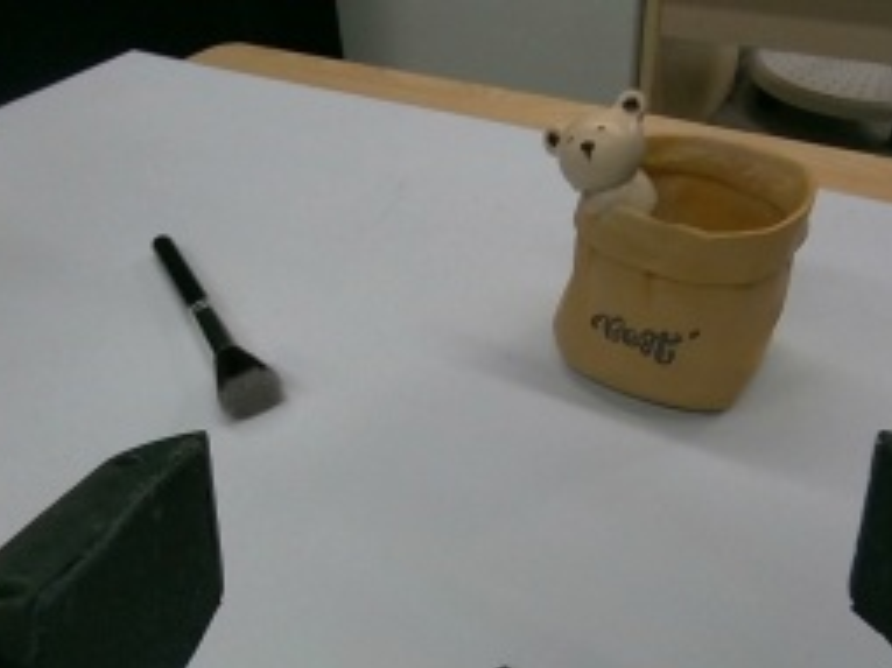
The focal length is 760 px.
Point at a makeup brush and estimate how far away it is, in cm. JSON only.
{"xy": [250, 389], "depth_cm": 29.4}
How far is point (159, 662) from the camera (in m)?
0.078
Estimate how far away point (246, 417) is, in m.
0.299
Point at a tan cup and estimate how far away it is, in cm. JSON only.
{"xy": [676, 288], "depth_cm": 24.6}
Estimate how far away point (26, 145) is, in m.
0.510
